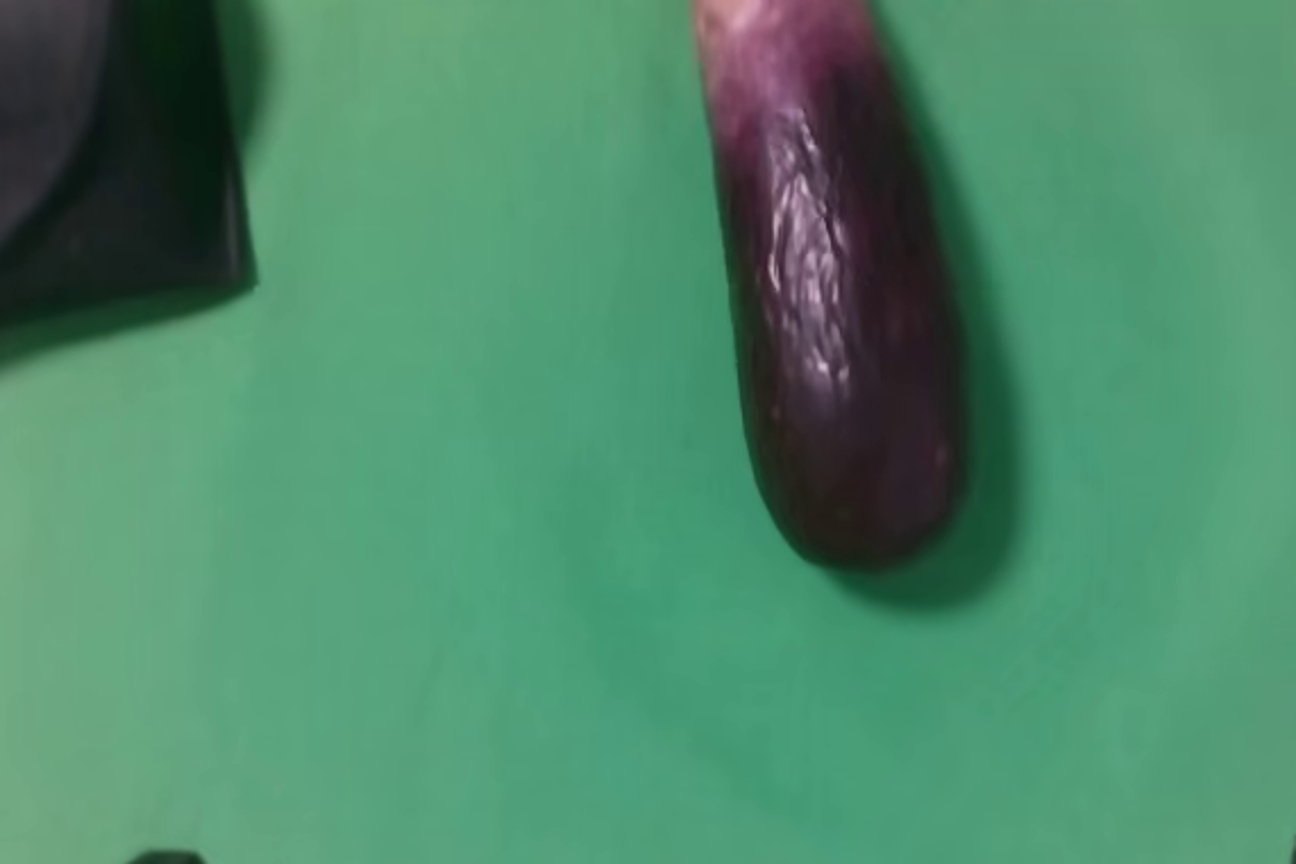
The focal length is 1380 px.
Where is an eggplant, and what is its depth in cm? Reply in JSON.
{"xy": [845, 311], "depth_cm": 24.9}
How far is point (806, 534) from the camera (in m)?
0.261
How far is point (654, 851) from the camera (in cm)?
29.1
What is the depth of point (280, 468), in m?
0.296
